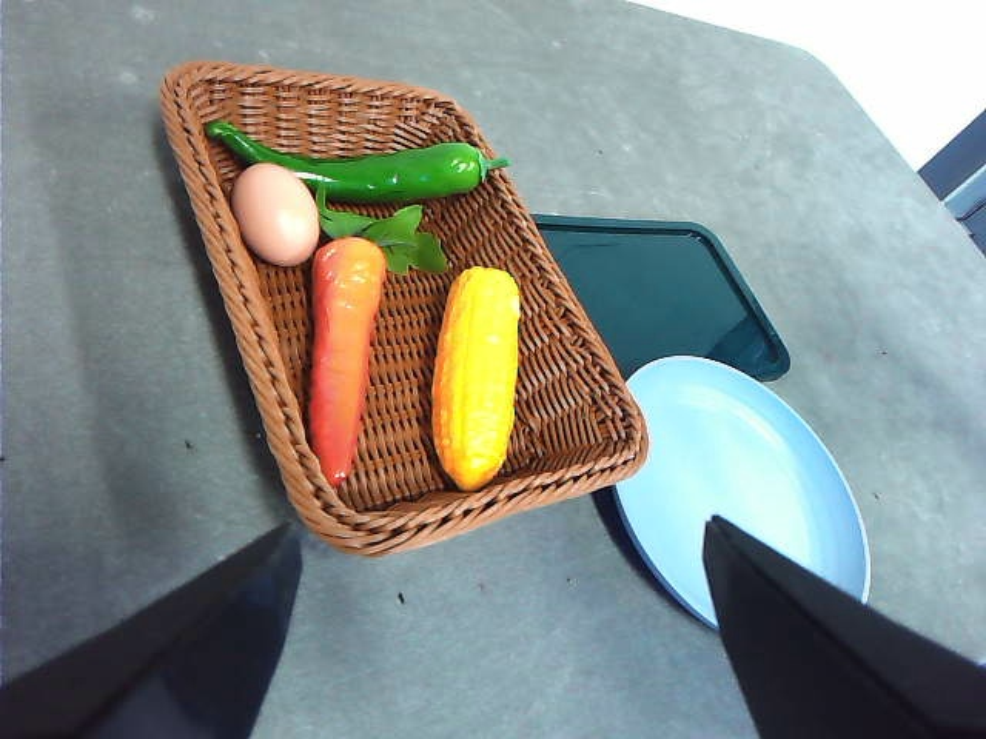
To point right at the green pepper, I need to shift eight centimetres left and three centimetres up.
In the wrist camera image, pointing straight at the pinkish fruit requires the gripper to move up.
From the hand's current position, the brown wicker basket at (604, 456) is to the right.
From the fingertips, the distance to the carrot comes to twenty-five centimetres.
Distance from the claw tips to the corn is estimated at twenty-four centimetres.
